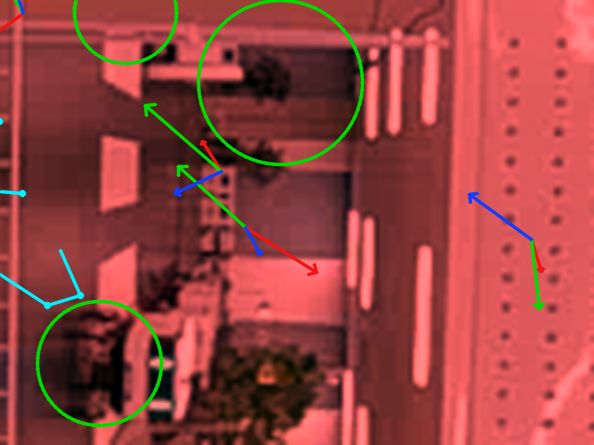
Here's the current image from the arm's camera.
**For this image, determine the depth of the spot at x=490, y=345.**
558 millimetres

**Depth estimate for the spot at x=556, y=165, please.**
548 millimetres

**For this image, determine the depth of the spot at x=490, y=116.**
542 millimetres

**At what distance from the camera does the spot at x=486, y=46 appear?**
538 millimetres

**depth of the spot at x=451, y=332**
553 millimetres

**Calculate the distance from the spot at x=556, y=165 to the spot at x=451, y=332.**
109 millimetres

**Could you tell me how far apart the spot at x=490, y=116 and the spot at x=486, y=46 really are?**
39 millimetres

